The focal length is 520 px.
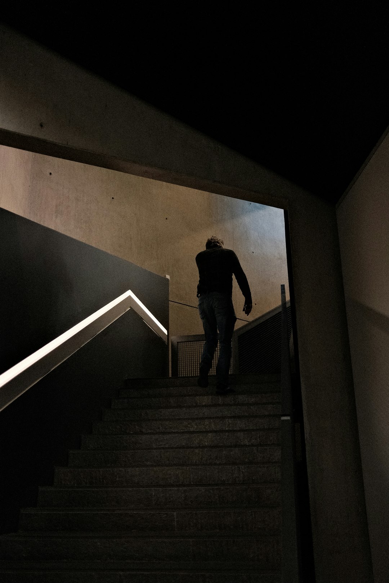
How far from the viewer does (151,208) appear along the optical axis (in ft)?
24.9

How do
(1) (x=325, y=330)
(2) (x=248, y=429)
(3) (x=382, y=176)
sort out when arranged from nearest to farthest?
(3) (x=382, y=176), (1) (x=325, y=330), (2) (x=248, y=429)

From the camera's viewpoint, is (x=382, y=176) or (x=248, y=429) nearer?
(x=382, y=176)

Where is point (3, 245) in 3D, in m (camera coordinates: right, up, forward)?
(-1.32, 0.31, 3.59)

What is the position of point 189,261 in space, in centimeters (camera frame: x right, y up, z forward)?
(-8, 45, 785)

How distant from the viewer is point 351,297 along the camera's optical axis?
9.91 ft

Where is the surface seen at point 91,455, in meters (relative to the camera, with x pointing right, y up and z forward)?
(-0.76, -1.20, 3.81)

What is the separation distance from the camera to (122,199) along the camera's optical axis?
23.7 ft

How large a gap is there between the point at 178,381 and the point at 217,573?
2.37 m

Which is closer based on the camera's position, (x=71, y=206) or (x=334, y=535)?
(x=334, y=535)

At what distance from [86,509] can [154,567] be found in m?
0.72

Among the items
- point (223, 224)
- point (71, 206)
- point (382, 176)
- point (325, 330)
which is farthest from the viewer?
point (223, 224)

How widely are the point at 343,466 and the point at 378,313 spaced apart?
0.89m

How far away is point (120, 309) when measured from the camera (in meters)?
5.05

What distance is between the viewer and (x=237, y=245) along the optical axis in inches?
341

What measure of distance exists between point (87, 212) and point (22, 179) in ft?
3.59

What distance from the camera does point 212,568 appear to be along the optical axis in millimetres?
2646

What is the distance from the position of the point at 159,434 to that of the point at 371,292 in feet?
6.49

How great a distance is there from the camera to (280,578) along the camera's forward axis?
2479mm

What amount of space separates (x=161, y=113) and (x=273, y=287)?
622 centimetres

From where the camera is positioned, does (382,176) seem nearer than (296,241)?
Yes

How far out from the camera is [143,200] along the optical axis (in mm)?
7500

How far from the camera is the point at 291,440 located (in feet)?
6.48
